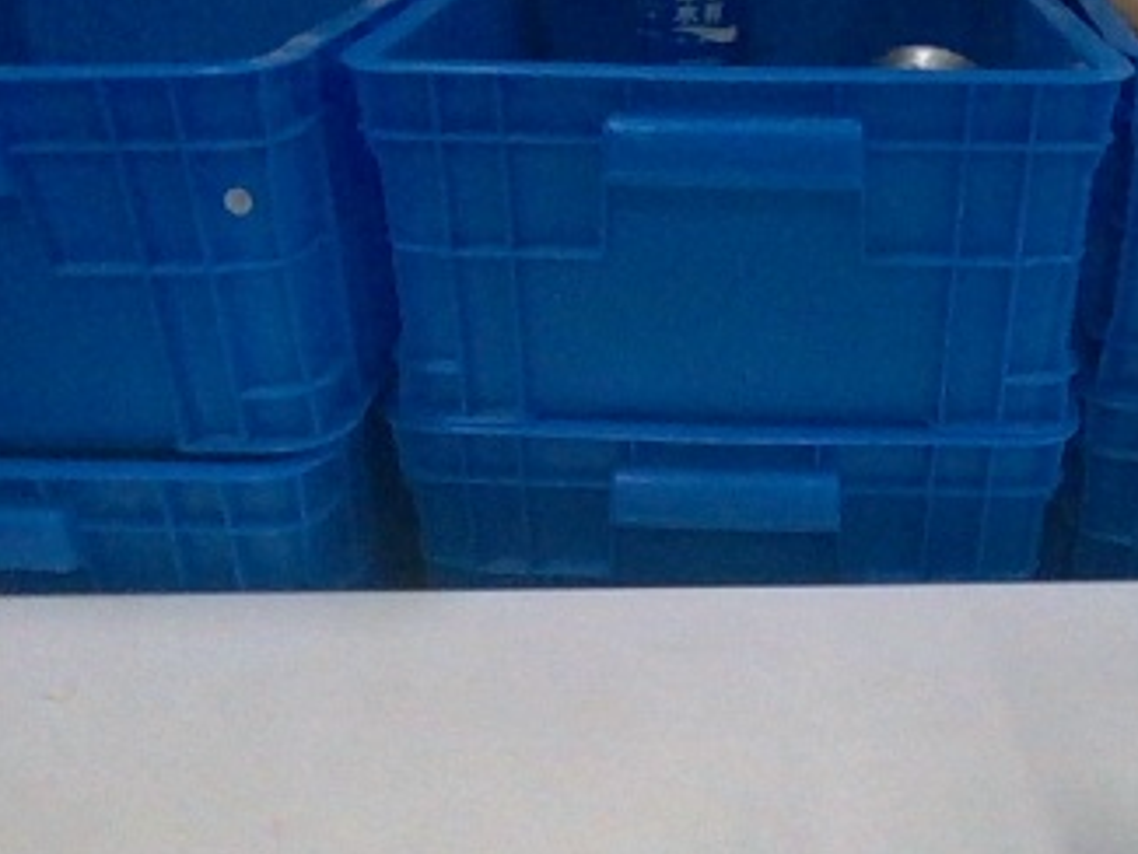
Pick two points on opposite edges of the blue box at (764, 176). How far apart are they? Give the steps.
Actual span ≈ 29.0 cm
Opposite edges: (382, 173), (1089, 180)
Span in the image = √((1089 - 382)² + (180 - 173)²) = 707 px
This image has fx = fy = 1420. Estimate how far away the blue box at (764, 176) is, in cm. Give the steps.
Distance = focal length × actual span / span in the image = 1420 × 29.0 / 707 = 58.2 cm
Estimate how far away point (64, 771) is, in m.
0.51
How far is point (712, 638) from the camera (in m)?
0.58
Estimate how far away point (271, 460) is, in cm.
60.1
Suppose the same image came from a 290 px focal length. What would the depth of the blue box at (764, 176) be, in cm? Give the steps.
Distance = focal length × actual span / span in the image = 290 × 29.0 / 707 = 11.9 cm
